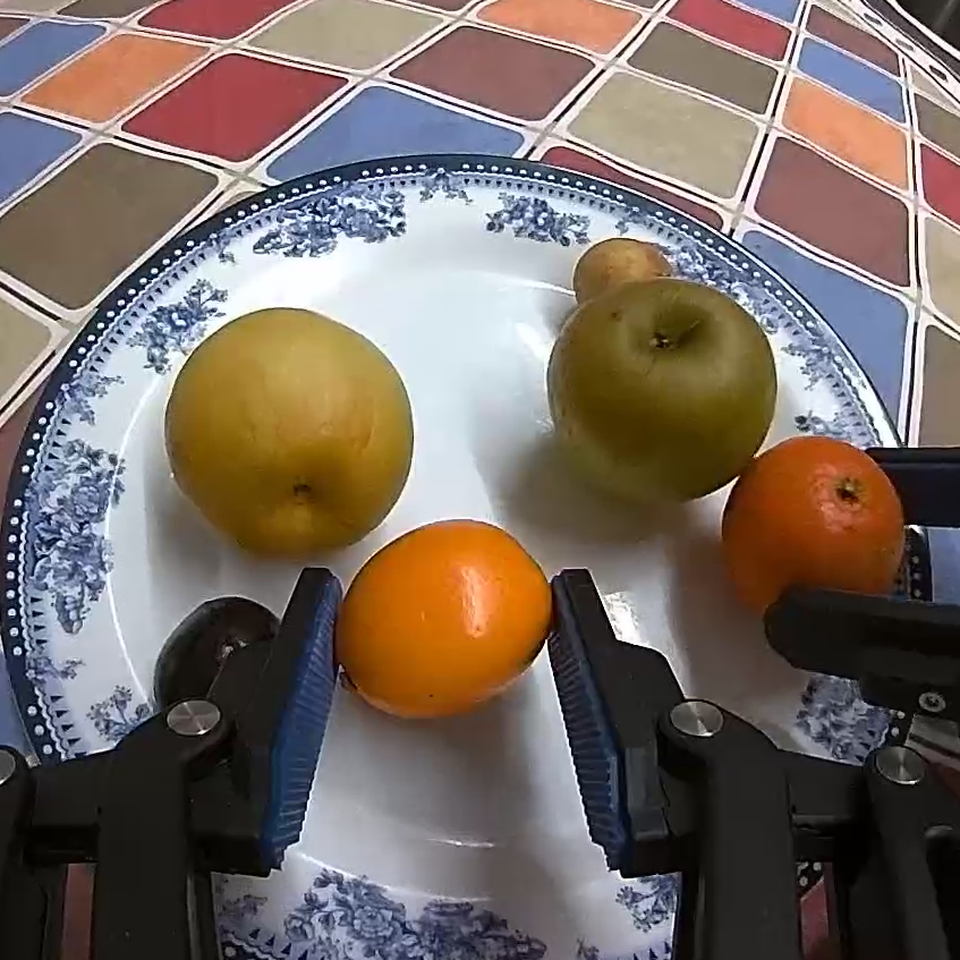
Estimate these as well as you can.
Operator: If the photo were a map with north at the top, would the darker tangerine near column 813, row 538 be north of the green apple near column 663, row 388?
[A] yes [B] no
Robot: [B]
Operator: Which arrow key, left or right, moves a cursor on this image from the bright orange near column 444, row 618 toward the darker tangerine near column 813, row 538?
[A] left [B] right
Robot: [B]
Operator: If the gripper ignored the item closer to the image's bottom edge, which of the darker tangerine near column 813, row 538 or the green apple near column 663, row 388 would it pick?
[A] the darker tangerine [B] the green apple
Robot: [B]
